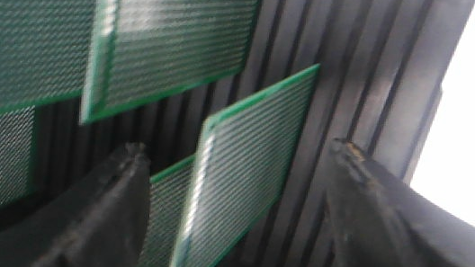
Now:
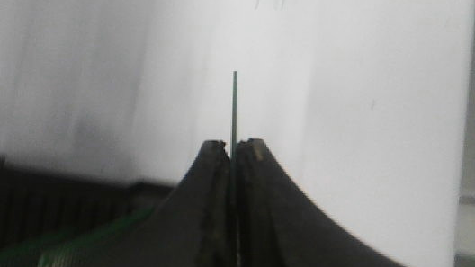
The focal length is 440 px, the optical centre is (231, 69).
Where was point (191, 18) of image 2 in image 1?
out of view
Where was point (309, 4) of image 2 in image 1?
out of view
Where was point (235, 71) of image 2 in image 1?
out of view
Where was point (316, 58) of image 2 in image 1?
out of view
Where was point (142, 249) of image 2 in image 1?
on the gripper
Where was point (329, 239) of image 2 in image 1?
on the gripper
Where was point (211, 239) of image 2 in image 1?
on the gripper
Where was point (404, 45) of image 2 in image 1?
out of view
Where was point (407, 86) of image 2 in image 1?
out of view
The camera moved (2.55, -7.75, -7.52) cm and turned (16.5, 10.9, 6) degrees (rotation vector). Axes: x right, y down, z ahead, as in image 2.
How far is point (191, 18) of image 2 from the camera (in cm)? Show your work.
In image 1: out of view, so can't triangulate
Depth by eye ≈ 28.9 cm
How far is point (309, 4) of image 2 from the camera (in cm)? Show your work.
In image 1: out of view, so can't triangulate
Depth by eye ≈ 28.8 cm
